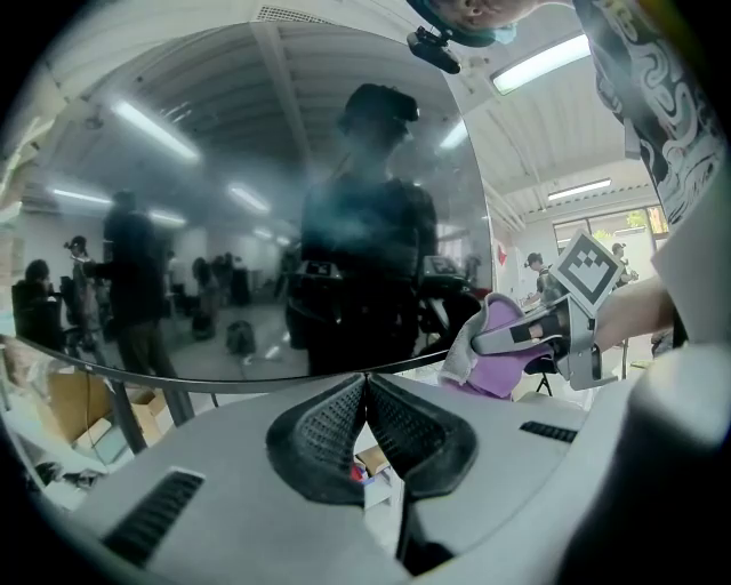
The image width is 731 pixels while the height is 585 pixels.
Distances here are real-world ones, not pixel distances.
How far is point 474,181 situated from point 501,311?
0.248 m

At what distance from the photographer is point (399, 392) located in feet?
0.259

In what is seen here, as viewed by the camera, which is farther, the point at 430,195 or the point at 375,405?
the point at 430,195

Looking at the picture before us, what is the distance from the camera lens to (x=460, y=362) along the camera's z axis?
18.4 cm

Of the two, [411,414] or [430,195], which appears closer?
[411,414]

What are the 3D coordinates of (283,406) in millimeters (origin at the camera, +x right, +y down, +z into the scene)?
(-37, 53, 63)

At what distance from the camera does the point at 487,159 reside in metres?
1.944

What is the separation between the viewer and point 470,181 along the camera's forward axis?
0.258 metres

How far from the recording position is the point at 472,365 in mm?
176

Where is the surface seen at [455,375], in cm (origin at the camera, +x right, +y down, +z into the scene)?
(10.8, 10.7, 18.3)

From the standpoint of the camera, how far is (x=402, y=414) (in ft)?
0.236

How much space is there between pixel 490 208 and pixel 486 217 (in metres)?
3.492

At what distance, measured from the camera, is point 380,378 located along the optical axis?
95 mm

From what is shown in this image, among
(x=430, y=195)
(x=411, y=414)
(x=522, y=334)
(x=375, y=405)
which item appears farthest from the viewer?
(x=430, y=195)

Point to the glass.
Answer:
[286, 193]

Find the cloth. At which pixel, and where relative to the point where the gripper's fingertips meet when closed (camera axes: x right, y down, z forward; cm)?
(508, 370), offset (15.8, 4.3, 4.5)

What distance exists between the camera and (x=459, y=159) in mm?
249

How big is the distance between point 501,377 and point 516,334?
5.6 centimetres
